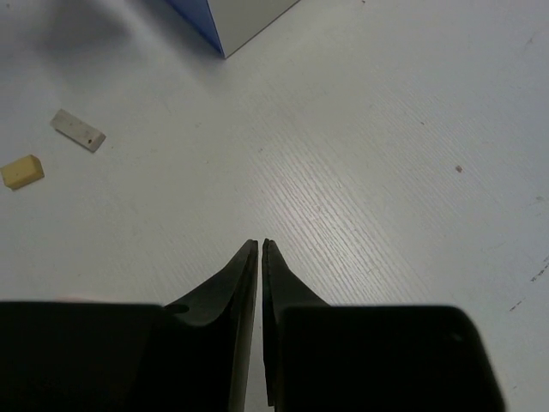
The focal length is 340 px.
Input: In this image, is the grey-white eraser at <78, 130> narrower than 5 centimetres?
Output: yes
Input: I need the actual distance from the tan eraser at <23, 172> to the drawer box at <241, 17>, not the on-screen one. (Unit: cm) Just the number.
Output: 26.1
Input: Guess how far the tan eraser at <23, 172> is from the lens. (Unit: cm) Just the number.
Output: 32.6
